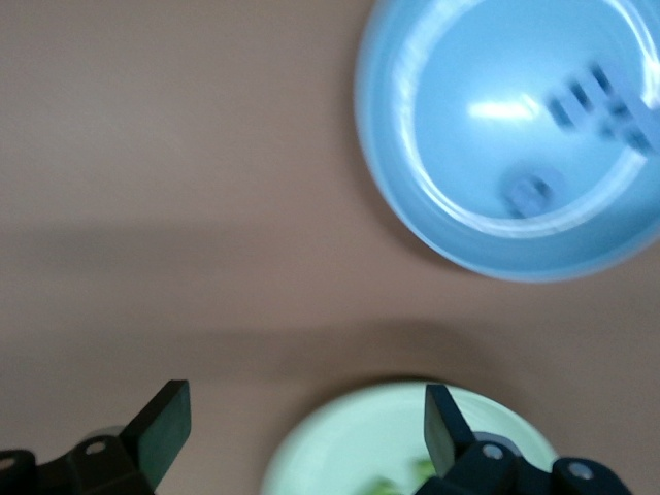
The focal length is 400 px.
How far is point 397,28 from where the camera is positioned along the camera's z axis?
215mm

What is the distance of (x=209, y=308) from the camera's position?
10.50 inches

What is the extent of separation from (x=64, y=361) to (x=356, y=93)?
268 millimetres

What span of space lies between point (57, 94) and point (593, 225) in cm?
33.5

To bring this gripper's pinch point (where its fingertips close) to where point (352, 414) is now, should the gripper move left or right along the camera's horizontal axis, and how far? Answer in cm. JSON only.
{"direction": "right", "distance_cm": 2.3}

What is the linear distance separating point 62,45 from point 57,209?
10.0 centimetres

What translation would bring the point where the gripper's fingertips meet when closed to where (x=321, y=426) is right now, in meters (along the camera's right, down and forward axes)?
(0.002, 0.053, 0.098)

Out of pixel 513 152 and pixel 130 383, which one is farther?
pixel 130 383

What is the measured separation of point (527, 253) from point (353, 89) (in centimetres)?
14.3

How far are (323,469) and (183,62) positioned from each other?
11.15 inches

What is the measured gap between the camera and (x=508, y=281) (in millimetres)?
258

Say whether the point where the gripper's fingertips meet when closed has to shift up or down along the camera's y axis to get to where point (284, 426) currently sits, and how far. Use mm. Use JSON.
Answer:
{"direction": "down", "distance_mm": 61}

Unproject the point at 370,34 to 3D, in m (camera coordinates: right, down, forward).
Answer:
(0.022, -0.127, 0.231)

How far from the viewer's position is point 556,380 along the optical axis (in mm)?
269

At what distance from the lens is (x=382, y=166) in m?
0.224

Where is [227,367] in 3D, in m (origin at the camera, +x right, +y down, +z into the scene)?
(-0.073, 0.080, 0.274)

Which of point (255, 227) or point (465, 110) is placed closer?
point (465, 110)

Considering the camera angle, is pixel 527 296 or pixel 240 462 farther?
pixel 240 462

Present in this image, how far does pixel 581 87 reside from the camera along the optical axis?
228 mm

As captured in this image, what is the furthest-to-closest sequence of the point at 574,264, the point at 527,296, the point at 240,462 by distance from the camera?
the point at 240,462 → the point at 527,296 → the point at 574,264

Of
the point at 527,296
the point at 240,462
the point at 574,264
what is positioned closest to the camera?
the point at 574,264

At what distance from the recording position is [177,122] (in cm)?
24.4

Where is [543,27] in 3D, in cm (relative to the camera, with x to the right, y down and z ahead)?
(11.9, -12.7, 22.3)

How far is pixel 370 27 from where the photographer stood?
0.757ft

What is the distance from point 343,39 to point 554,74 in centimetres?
12.3

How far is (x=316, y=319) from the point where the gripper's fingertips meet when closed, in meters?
0.103

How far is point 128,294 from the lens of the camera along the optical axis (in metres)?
0.266
